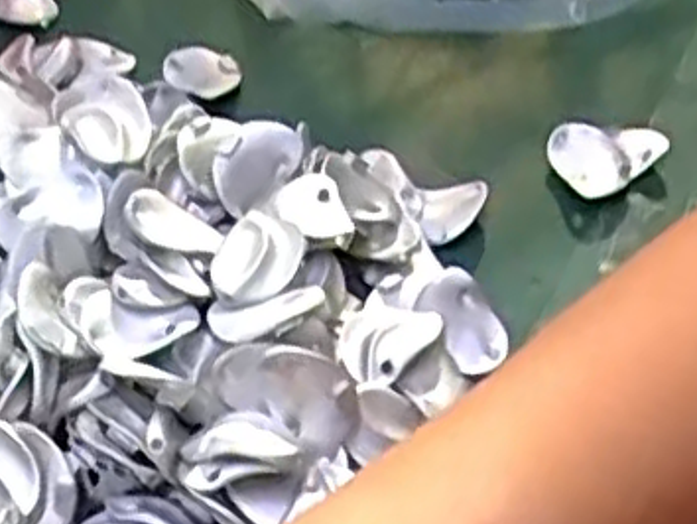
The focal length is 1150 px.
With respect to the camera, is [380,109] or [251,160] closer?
[251,160]

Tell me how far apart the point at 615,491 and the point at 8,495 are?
16.4cm

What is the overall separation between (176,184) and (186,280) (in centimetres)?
3.9

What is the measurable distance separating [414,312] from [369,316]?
1.5cm

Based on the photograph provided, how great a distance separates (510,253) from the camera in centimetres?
40.9

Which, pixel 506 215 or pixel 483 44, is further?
pixel 483 44

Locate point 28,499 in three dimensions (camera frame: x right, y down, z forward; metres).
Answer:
(-0.087, 0.065, 0.310)

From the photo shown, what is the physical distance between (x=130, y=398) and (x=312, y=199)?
3.55 inches

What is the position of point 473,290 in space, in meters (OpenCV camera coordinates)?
(0.040, 0.009, 0.372)

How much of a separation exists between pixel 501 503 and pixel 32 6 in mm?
352

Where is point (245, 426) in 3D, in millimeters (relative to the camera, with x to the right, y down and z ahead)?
(-29, 46, 319)

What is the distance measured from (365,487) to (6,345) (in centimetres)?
14.3

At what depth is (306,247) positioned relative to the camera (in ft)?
1.143

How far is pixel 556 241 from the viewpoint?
41.1cm

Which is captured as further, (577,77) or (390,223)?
(577,77)

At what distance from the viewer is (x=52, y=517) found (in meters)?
0.314

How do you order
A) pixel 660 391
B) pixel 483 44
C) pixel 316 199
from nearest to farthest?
pixel 660 391 < pixel 316 199 < pixel 483 44

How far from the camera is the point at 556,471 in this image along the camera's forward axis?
0.240m

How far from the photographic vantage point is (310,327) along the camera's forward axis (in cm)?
33.6

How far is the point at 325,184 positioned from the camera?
375 millimetres

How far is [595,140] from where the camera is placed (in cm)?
42.7

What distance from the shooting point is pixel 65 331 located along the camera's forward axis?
0.333m

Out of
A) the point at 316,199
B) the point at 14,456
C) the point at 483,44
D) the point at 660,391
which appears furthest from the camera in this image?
the point at 483,44
